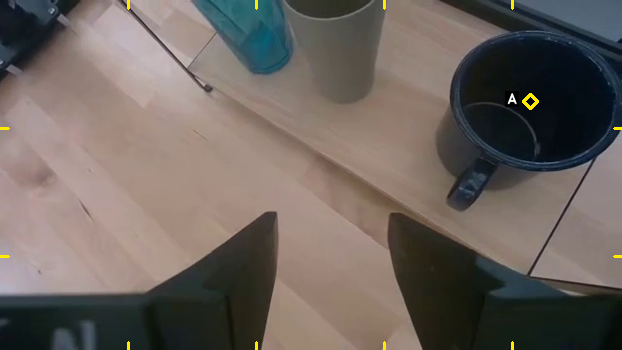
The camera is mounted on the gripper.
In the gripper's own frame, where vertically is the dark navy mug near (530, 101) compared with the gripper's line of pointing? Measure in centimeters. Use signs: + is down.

-2.0

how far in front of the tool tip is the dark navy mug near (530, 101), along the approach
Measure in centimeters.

18.5

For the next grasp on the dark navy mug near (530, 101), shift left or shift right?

right

